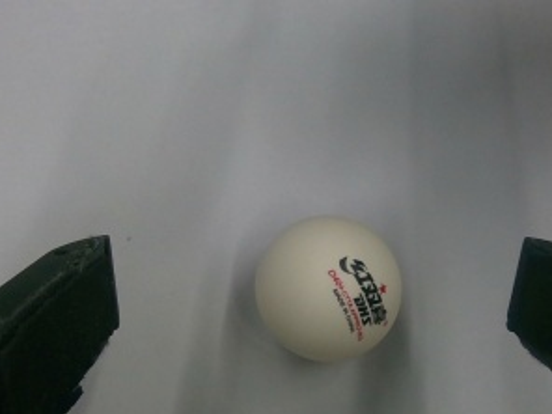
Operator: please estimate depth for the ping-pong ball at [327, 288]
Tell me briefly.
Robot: In this image, the depth of the ping-pong ball at [327, 288] is roughly 92mm.
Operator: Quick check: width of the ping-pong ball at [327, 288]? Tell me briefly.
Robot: The real-world width of the ping-pong ball at [327, 288] is close to 35mm.
